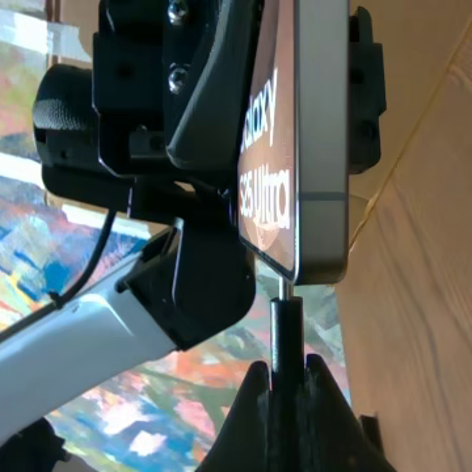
Relative to the jaws, the side-to-side position of the phone at <294, 142> is 3 mm right.
From the lens, the phone at <294, 142> is about 64 mm away.
